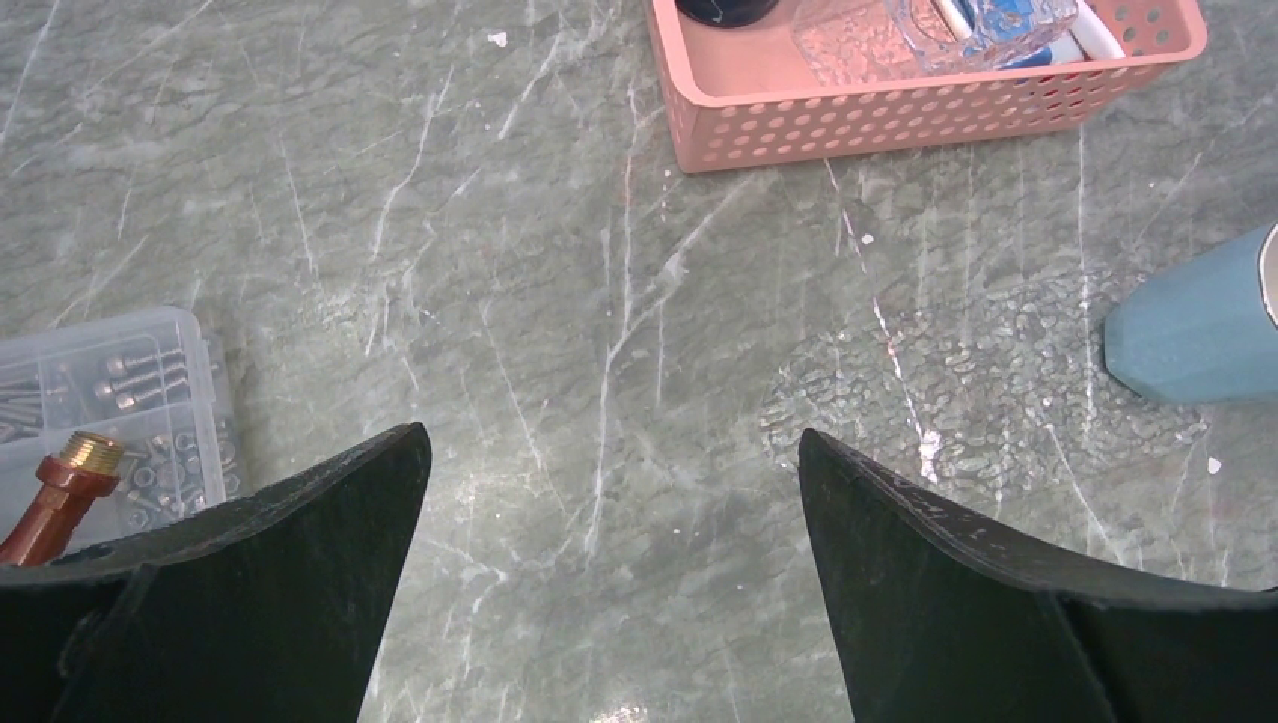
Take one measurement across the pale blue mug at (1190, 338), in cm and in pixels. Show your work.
Physical size ≈ 7.5 cm
Opposite edges: (1190, 261), (1190, 402)
Size in pixels = 402 - 261 = 141 px
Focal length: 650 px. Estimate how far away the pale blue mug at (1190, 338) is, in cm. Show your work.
Depth = focal length · physical size / size in pixels = 650 · 7.5 / 141 = 34.6 cm
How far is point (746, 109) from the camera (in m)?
0.32
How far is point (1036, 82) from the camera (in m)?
0.34
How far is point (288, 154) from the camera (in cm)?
37.6
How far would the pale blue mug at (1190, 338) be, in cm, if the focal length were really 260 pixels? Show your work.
Depth = focal length · physical size / size in pixels = 260 · 7.5 / 141 = 13.8 cm
